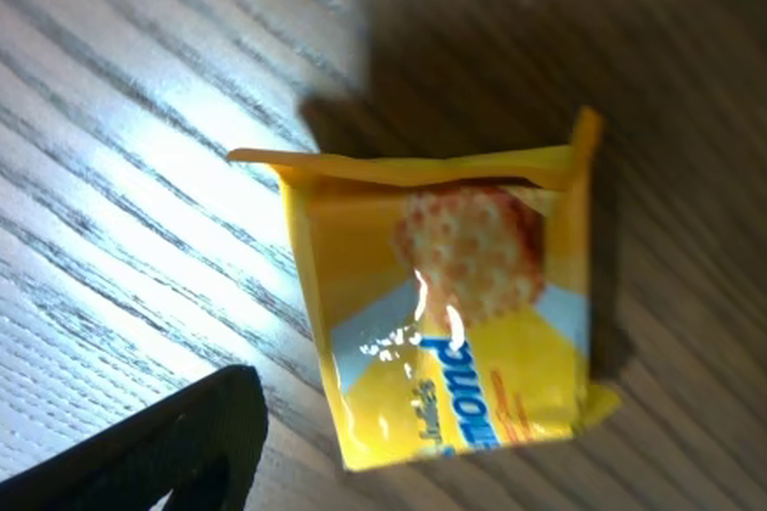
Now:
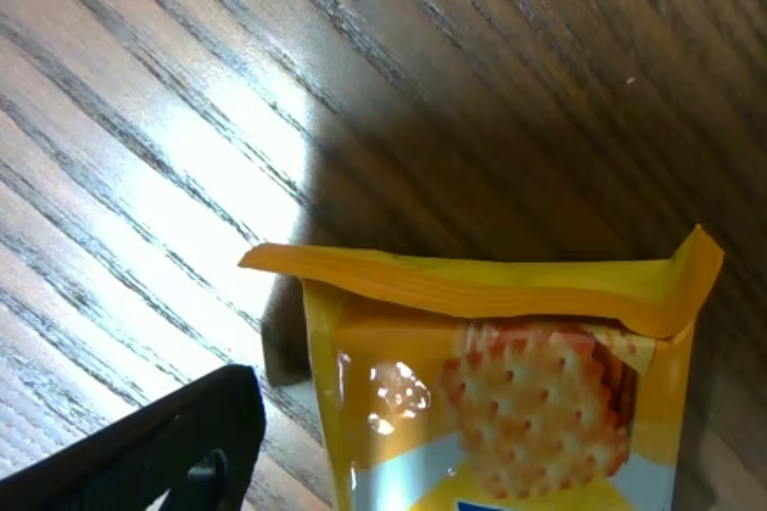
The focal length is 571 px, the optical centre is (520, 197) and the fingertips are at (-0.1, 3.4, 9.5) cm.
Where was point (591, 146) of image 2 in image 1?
[500, 56]
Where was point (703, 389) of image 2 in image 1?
[612, 255]
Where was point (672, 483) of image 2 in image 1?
[585, 309]
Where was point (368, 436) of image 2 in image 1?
[342, 295]
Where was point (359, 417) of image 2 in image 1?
[333, 280]
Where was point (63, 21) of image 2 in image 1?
out of view
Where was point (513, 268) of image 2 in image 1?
[447, 160]
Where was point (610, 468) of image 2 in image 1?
[531, 296]
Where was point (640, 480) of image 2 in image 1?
[557, 306]
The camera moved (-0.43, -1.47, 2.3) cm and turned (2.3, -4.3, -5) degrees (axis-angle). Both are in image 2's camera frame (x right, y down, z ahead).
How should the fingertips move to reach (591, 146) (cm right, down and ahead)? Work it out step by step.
In image 1: (500, 56)
Lens distortion: small
With the camera's turn undone = (500, 56) rotated by (-2.3, 4.3, 5) degrees = (554, 81)
Shift in y = 81 - 146 = -65 px
Pixels from centre = 81 - 197 = -116 px
Depth = (focal length * move down - pixels from centre * move ahead) / shift = (571 * (-1.47) - (-116) * 2.3) / (-65) = (-839.37 - (-266.8)) / (-65) = -572.57 / (-65) = 8.8 cm
Right of the camera = (x - centre x) * depth / focal length = (591 - 520) * 8.8 / 571 = 1.1 cm
Down from the camera = (y - centre y) * depth / focal length = (146 - 197) * 8.8 / 571 = -0.8 cm
From the fingertips = (right, down, depth) - fingertips = (1.1, -0.8, 8.8) - (-0.1, 3.4, 9.5) = (1.2, -4.2, -0.7) cm
Between the fingers? no
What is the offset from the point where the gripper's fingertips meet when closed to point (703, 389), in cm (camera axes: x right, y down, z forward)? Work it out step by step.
In image 1: (612, 255)
Lens distortion: small
With the camera's turn undone = (612, 255) rotated by (-2.3, 4.3, 5) degrees = (651, 289)
Shift in y = 289 - 389 = -100 px
Pixels from centre = 289 - 197 = 92 px
Depth = (focal length * move down - pixels from centre * move ahead) / shift = (571 * (-1.47) - 92 * 2.3) / (-100) = (-839.37 - 211.6) / (-100) = -1050.97 / (-100) = 10.5 cm
Right of the camera = (x - centre x) * depth / focal length = (703 - 520) * 10.5 / 571 = 3.4 cm
Down from the camera = (y - centre y) * depth / focal length = (389 - 197) * 10.5 / 571 = 3.5 cm
From the fingertips = (right, down, depth) - fingertips = (3.4, 3.5, 10.5) - (-0.1, 3.4, 9.5) = (3.5, 0.1, 1.0) cm
Between the fingers? maybe
